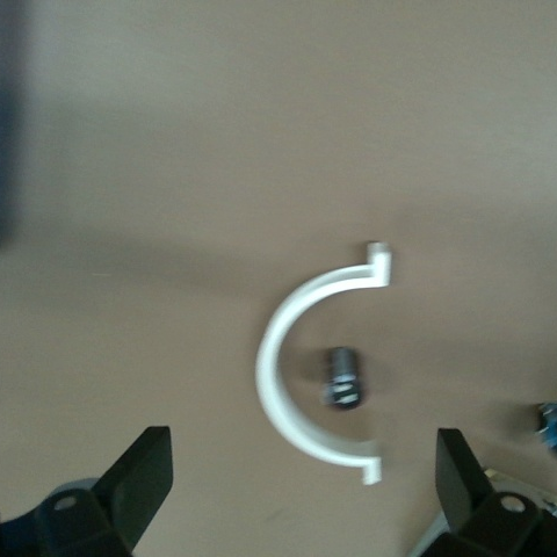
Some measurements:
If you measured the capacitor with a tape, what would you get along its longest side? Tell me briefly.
It measures roughly 4.9 centimetres.
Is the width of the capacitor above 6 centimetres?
no
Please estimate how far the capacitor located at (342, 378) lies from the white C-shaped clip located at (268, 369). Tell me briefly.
approx 5.9 centimetres
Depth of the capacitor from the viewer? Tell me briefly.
31.3 centimetres.
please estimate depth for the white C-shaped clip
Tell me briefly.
Looks like 33.4 centimetres.
